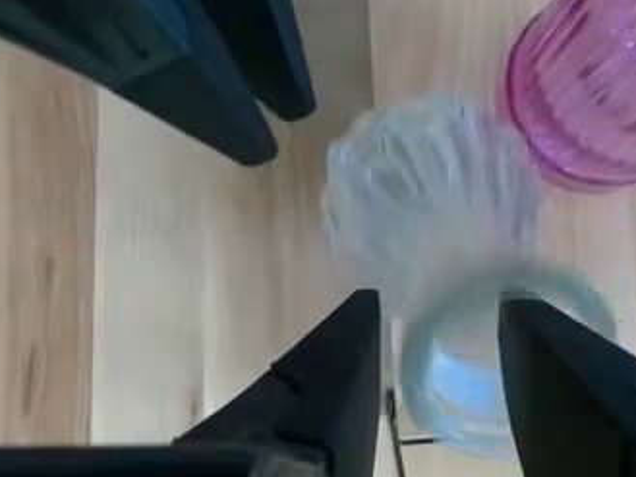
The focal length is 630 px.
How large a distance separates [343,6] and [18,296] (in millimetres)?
177

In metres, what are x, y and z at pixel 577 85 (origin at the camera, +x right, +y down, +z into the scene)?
(0.066, -0.039, 0.153)

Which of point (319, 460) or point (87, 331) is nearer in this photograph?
point (319, 460)

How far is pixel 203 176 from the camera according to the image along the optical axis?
0.26 m

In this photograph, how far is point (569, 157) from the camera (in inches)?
7.18

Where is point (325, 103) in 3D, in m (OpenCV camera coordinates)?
(0.004, -0.056, 0.260)

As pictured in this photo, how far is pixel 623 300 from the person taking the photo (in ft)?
0.67

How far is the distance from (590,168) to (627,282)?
0.157ft

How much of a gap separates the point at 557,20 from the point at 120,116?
0.18 m

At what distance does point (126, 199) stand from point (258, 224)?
0.05 metres

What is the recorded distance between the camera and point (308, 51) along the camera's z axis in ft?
0.86

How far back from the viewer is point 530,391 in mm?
84

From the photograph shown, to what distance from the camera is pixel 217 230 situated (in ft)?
0.85

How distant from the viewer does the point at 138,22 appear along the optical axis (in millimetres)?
122

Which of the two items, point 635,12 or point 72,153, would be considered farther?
point 72,153

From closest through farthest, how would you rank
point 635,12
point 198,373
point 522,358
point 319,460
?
point 319,460 → point 522,358 → point 635,12 → point 198,373

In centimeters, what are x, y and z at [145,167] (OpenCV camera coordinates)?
(-7.0, -3.0, 26.4)

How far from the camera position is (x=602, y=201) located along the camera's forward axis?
0.676 feet

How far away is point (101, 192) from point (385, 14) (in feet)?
0.44

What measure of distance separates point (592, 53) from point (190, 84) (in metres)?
0.09

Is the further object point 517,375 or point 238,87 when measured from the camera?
point 238,87

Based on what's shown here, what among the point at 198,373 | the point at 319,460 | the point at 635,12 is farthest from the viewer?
the point at 198,373

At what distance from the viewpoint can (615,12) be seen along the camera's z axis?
0.13 m
